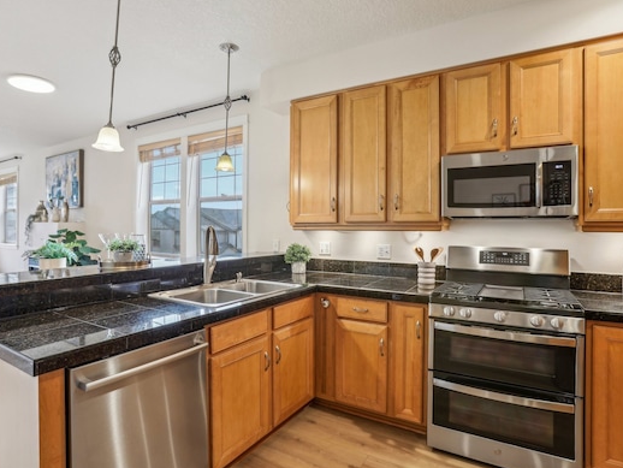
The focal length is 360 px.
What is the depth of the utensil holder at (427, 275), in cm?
252.7
